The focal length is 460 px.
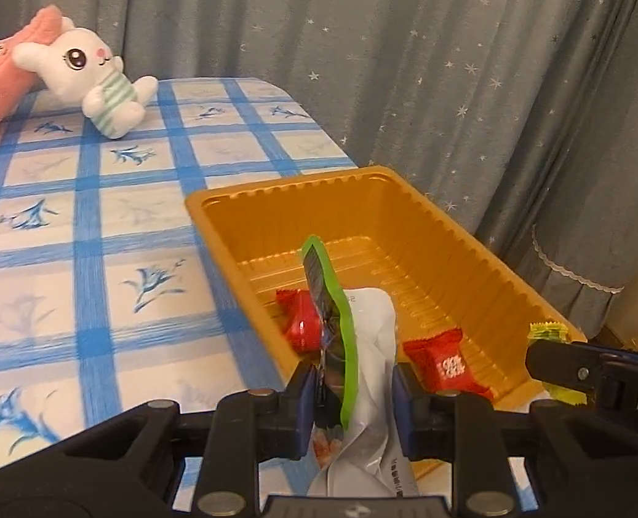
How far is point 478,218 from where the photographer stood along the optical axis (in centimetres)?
124.1

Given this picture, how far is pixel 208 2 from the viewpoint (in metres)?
0.688

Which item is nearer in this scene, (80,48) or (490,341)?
(490,341)

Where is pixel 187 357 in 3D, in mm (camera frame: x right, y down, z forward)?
(-94, 70, 314)

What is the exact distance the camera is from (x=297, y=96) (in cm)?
90.4

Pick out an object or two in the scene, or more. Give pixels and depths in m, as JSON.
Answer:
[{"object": "single orange tray", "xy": [430, 217], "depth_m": 0.406}, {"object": "checked tablecloth", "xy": [80, 254], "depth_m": 0.370}]

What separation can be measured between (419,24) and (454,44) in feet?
0.342

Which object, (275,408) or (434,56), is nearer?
(275,408)

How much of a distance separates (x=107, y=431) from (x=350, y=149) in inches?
39.36

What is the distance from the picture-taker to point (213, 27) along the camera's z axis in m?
0.741

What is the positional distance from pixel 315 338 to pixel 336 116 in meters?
0.722

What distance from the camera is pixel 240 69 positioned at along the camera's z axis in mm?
829

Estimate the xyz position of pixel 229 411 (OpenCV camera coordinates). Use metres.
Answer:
(-0.019, 0.032, 0.092)

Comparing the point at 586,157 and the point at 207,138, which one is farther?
the point at 586,157

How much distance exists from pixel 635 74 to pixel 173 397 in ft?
3.848

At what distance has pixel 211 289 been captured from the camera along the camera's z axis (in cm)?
37.2

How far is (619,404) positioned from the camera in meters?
0.121

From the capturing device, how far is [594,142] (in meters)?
1.034
